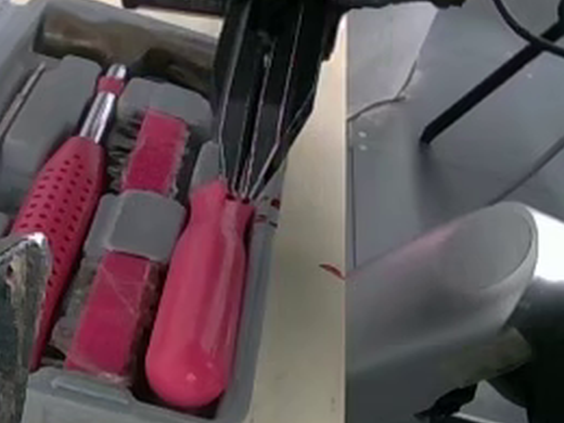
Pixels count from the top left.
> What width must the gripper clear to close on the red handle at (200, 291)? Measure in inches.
0.9
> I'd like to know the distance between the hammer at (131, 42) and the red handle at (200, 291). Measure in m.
0.136
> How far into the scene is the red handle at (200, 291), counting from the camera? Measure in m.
0.245
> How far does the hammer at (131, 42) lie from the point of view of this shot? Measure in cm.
34.4
